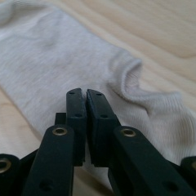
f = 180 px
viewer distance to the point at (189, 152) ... 3.7 inches.
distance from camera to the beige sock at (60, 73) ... 4.2 inches.
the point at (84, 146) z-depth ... 3.0 inches.
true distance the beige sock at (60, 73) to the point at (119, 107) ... 1.6 inches.
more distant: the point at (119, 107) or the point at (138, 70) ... The point at (138, 70).
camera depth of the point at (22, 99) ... 3.8 inches.
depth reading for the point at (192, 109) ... 4.9 inches.
